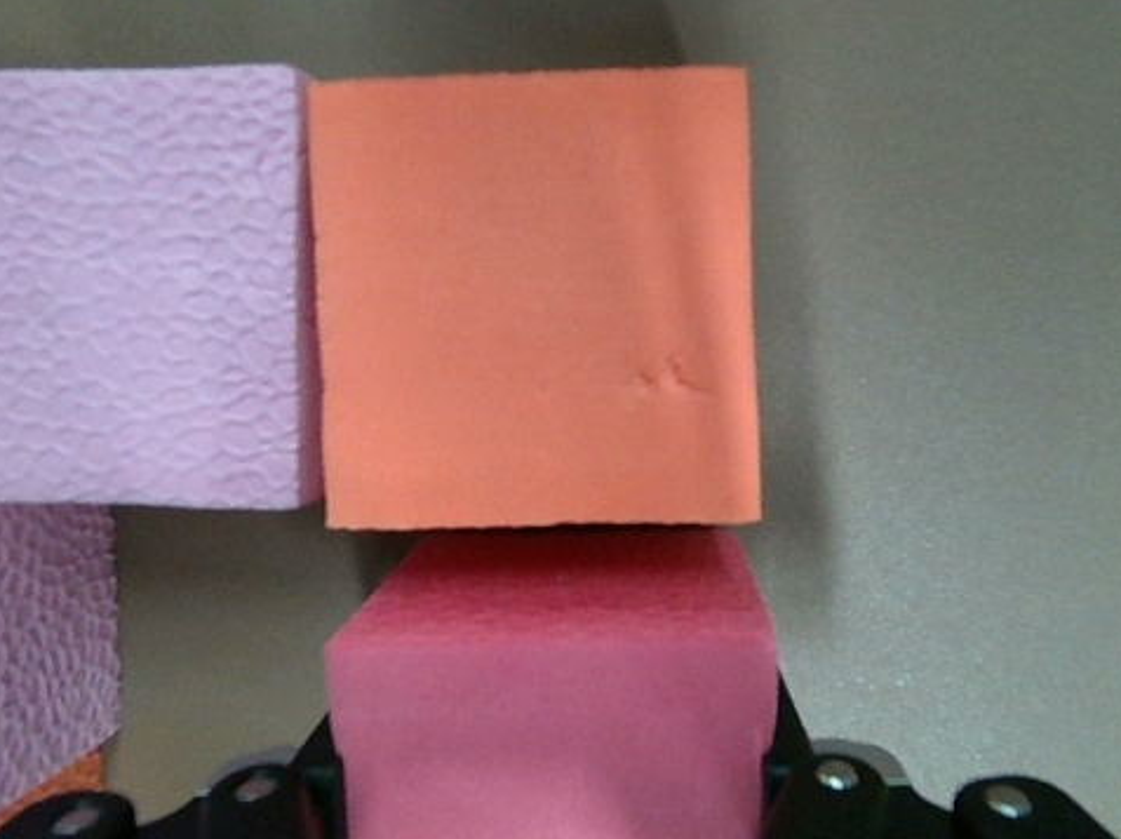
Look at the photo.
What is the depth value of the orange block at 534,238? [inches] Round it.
5

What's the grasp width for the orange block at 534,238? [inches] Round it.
2

